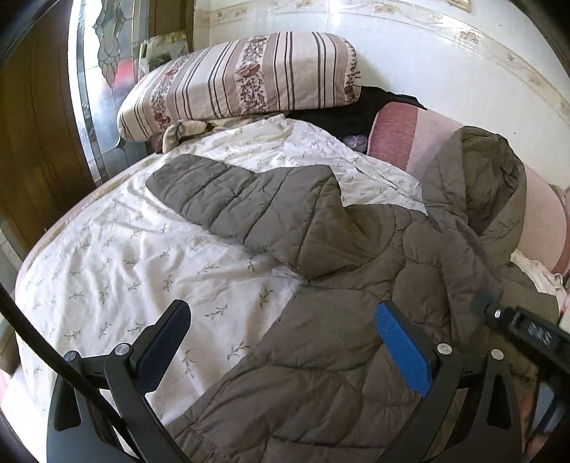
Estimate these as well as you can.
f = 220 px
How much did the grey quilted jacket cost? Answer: I can't tell its price from the photo.
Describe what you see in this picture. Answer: A bed with a white patterned sheet has a grey quilted jacket spread across it. Behind the jacket are a striped cushion or pillow, some dark fabric and a pinkish pillow. Black gripper parts with blue pads are visible at the bottom of the view.
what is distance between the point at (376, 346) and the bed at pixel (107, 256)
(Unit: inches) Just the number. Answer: 14.3
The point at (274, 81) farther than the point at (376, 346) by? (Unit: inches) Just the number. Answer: 10.1
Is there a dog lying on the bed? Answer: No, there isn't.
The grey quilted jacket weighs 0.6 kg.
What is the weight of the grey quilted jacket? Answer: The grey quilted jacket weighs 0.6 kg.
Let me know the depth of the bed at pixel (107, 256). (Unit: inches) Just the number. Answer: 9.7
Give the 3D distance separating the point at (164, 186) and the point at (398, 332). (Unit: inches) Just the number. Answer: 16.2
